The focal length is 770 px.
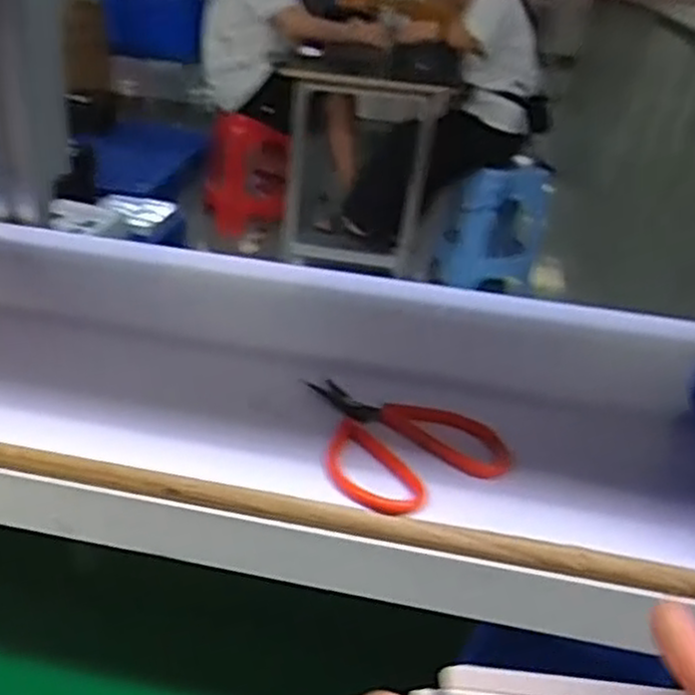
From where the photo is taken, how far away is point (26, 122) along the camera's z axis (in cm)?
63.4

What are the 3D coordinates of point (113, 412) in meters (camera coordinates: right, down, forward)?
(-0.141, 0.041, 0.454)

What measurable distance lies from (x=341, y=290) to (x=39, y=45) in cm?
29.1

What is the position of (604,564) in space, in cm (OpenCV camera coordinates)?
(12.0, 10.5, 36.7)

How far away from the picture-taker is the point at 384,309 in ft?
2.097

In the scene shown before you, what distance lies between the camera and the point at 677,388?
53.9 cm

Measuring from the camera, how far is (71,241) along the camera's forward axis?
634 millimetres

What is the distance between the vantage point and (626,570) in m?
0.365

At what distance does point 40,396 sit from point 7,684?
26.3cm

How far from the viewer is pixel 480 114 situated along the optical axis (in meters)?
2.851

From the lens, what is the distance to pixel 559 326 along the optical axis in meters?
0.601

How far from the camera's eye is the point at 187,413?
0.463 meters

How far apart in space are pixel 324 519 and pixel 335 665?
10.46 inches

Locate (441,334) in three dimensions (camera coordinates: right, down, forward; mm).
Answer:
(71, -4, 636)

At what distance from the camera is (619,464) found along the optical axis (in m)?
0.536
